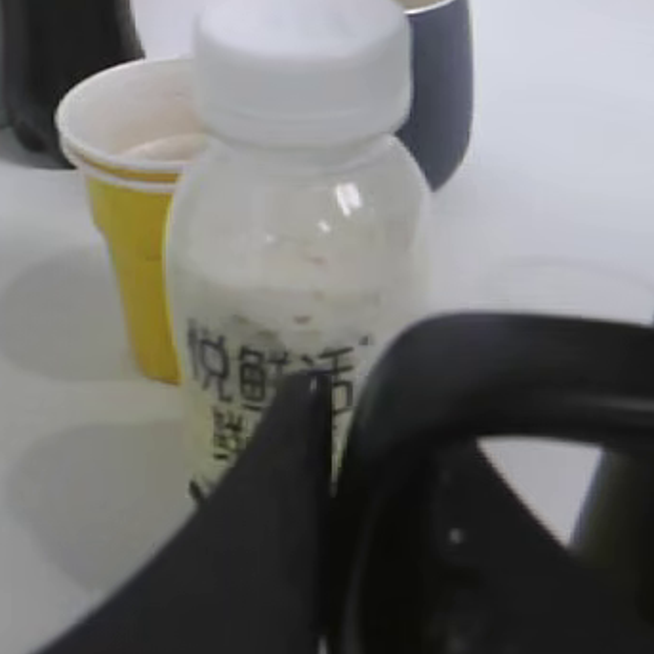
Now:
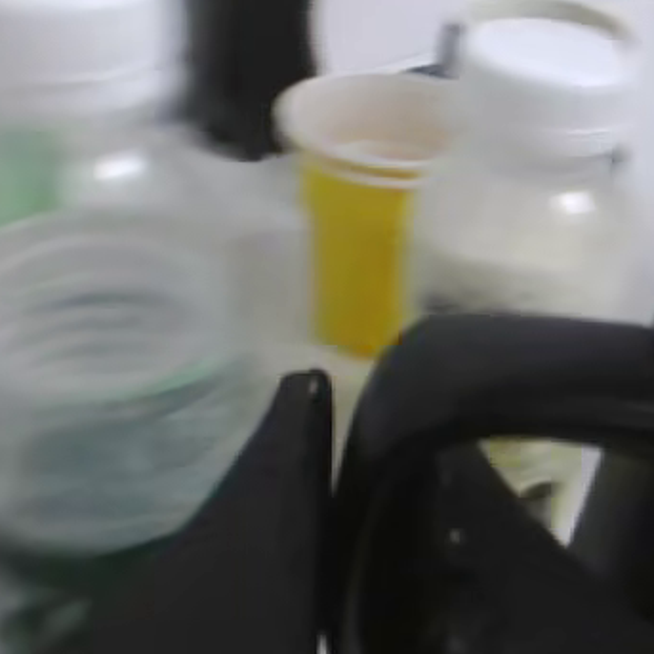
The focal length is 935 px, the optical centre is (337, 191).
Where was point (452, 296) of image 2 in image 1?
[217, 326]
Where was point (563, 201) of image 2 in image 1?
[336, 197]
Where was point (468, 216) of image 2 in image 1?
[226, 227]
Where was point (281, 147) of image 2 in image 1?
hidden
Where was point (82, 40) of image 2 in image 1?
out of view
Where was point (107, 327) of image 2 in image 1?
out of view
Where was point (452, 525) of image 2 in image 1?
on the gripper
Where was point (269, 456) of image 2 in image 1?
on the gripper
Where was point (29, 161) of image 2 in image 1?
out of view
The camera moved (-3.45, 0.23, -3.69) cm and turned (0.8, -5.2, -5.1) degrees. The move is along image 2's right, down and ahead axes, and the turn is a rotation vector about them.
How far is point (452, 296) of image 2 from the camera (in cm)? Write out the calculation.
Same point in image 1: (217, 326)
Lens distortion: small
Without the rotation = (217, 326) rotated by (-0.8, 5.2, 5.1) degrees = (290, 331)
Shift in x = 290 - 452 = -162 px
Pixels from centre = 290 - 337 = -47 px
Depth = (focal length * move right - pixels from centre * move ahead) / shift = (935 * (-3.45) - (-47) * (-3.69)) / (-162) = (-3225.75 - 173.43) / (-162) = -3399.18 / (-162) = 21.0 cm
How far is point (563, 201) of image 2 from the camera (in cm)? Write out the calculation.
Same point in image 1: (336, 197)
Lens distortion: small
Without the rotation = (336, 197) rotated by (-0.8, 5.2, 5.1) degrees = (420, 214)
Shift in x = 420 - 563 = -143 px
Pixels from centre = 420 - 337 = 83 px
Depth = (focal length * move right - pixels from centre * move ahead) / shift = (935 * (-3.45) - 83 * (-3.69)) / (-143) = (-3225.75 - (-306.27)) / (-143) = -2919.48 / (-143) = 20.4 cm
